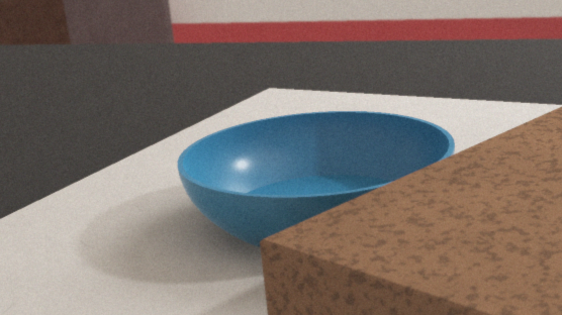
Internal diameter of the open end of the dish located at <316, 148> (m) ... 0.10 metres
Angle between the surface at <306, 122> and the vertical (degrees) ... 8 deg
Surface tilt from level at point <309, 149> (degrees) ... 57 deg
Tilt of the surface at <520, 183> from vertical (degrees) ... 90 deg
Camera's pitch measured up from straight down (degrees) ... 72 deg
